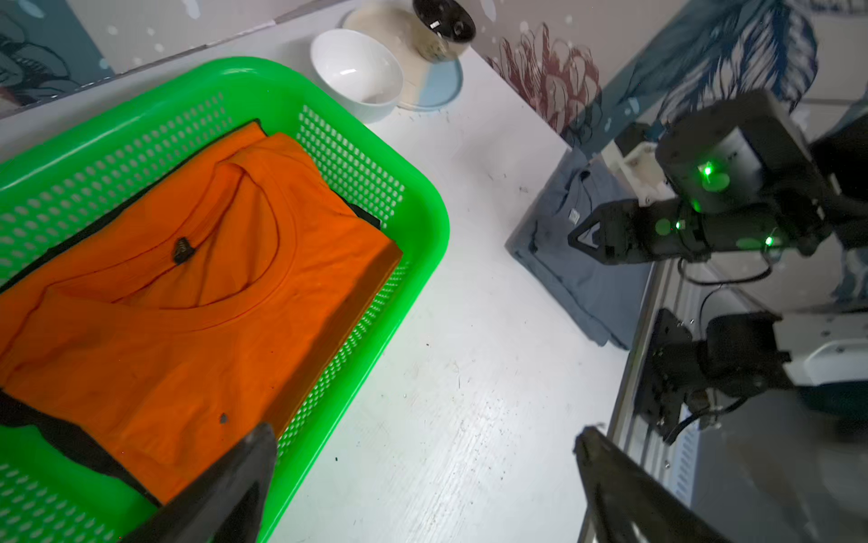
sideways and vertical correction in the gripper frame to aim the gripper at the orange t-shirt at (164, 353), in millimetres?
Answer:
The gripper should go 206 mm to the left and 74 mm down.
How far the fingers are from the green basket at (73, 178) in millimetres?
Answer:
Looks like 311 mm.
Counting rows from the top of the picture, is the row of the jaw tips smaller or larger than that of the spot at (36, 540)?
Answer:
The row number is smaller for the jaw tips.
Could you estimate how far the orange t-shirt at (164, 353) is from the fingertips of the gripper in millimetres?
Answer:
249 mm, roughly.
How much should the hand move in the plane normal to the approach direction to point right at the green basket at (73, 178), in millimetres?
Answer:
The in-plane displacement from the gripper axis to the green basket at (73, 178) amounts to 261 mm to the left and 42 mm up.
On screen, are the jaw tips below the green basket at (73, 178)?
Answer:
Yes.
